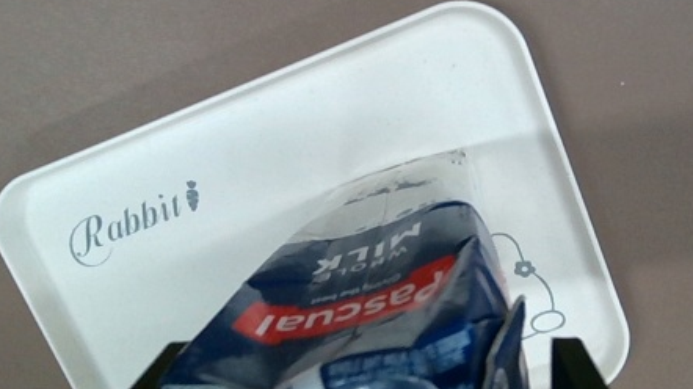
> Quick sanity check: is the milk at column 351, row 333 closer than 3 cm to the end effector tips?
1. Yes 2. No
2
